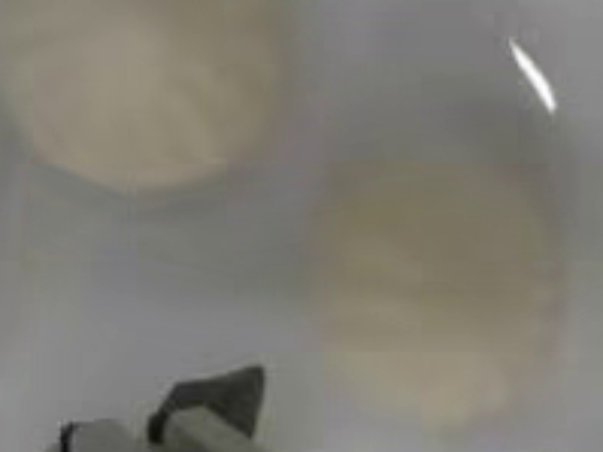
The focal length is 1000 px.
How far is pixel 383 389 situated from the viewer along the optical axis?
0.999 feet

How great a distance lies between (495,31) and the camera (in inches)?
11.63

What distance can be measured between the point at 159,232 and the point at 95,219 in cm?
1.7

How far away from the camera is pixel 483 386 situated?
1.014ft

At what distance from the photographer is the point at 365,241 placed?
11.78 inches

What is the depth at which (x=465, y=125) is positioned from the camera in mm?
300

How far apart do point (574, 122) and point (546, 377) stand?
0.264ft

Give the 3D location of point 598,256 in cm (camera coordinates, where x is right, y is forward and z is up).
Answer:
(9.4, 30.8, -1.0)

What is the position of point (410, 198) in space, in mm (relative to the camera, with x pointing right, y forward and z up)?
(34, 300, 8)

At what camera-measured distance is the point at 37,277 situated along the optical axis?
28.2 centimetres

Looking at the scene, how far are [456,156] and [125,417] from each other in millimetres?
121

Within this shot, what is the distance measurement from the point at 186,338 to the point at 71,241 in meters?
0.042

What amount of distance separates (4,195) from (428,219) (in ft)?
0.393

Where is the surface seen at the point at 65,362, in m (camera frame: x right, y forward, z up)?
(-0.063, 0.286, -0.036)

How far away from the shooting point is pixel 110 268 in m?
0.286

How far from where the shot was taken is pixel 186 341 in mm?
293

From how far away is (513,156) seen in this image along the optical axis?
0.303m

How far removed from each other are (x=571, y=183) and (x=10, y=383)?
0.172 metres
